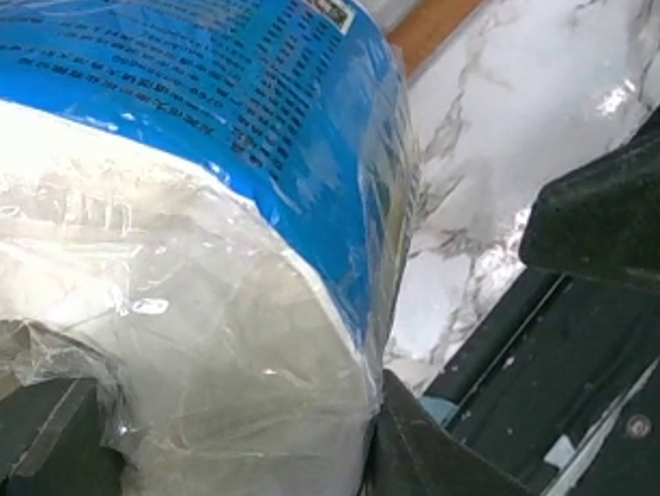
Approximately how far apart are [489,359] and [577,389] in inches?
1.90

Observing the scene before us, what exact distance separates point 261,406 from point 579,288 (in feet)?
1.15

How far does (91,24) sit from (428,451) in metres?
0.07

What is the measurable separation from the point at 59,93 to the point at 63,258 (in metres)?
0.02

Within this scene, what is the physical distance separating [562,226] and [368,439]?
0.133ft

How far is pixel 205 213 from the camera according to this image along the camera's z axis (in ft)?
0.34

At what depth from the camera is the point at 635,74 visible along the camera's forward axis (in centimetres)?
43.7

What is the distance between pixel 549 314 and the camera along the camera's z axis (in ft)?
1.44

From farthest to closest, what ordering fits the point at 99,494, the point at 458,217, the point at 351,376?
the point at 458,217, the point at 351,376, the point at 99,494

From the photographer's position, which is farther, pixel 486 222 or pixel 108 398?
pixel 486 222

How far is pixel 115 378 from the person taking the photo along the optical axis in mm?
112

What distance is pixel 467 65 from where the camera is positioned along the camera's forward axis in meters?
0.43

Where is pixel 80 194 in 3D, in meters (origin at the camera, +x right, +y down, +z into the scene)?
(-0.031, -0.007, 0.103)

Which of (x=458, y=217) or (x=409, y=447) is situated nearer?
(x=409, y=447)

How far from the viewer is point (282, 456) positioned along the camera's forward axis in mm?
117

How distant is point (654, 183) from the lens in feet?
0.36

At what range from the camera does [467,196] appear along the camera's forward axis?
0.43 meters

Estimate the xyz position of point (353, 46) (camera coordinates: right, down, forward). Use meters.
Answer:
(0.004, -0.038, 0.160)

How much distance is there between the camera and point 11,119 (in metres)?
0.10

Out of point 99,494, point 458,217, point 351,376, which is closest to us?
point 99,494

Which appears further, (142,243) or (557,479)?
(557,479)

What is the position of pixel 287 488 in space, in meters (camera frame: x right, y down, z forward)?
(-0.006, 0.035, 0.119)

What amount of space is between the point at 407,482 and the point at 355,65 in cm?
8.6
